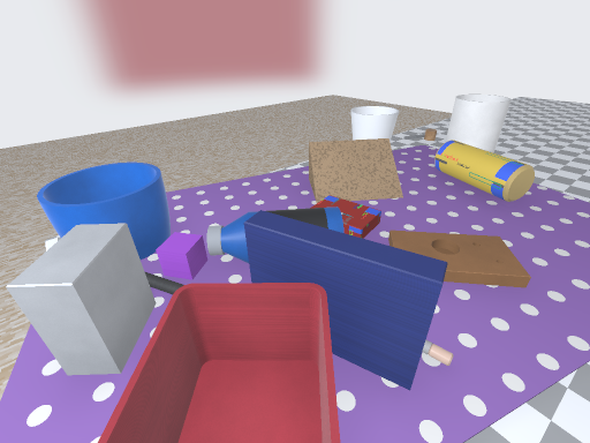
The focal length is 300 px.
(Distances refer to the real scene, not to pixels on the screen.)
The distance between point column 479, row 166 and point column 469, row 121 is 151mm.
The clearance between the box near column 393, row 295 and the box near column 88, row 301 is 92mm.
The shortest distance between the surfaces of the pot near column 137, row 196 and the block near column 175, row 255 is 28mm.
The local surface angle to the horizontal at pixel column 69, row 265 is 0 deg.
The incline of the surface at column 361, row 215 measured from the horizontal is 0 deg.
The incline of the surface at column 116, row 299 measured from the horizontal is 90 deg.
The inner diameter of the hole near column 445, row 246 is 27mm.
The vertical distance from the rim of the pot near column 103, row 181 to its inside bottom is 70mm.
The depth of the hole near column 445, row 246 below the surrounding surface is 11mm.
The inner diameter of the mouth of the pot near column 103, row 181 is 105mm.
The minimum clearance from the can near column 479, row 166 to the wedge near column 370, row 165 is 83mm.
